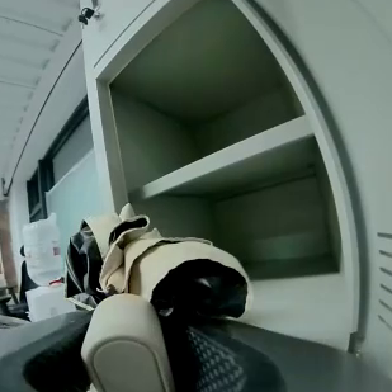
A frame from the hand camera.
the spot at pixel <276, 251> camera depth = 0.50 m
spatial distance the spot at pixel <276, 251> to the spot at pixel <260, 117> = 0.36 m
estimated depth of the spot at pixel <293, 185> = 0.48 m
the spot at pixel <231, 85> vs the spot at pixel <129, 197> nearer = the spot at pixel <129, 197>
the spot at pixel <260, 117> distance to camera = 0.53 m
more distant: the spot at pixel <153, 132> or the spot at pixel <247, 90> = the spot at pixel <247, 90>
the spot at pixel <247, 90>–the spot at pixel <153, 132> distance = 0.25 m
